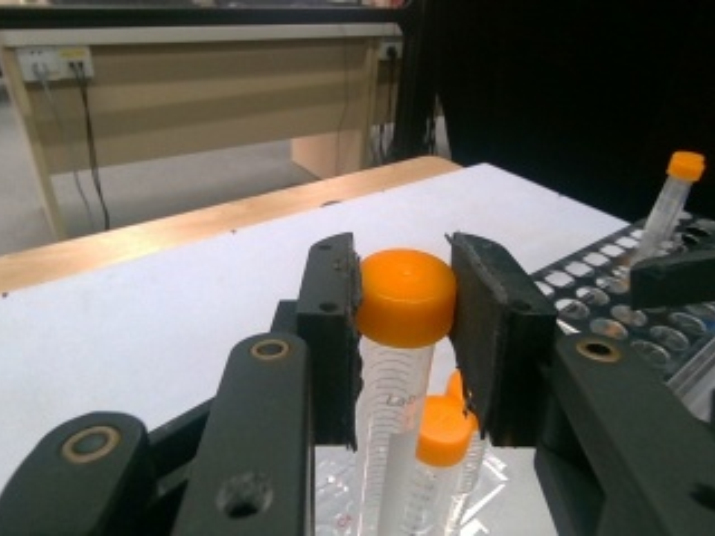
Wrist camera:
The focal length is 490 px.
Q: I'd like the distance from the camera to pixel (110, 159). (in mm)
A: Close to 1482 millimetres.
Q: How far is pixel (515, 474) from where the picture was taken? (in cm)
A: 27.6 centimetres from the camera.
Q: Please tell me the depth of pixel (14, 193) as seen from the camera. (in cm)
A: 207.2 centimetres.
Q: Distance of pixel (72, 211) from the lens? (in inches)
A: Around 65.0 inches.
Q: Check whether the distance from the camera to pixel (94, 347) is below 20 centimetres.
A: No
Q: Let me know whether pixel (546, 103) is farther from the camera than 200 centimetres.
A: No
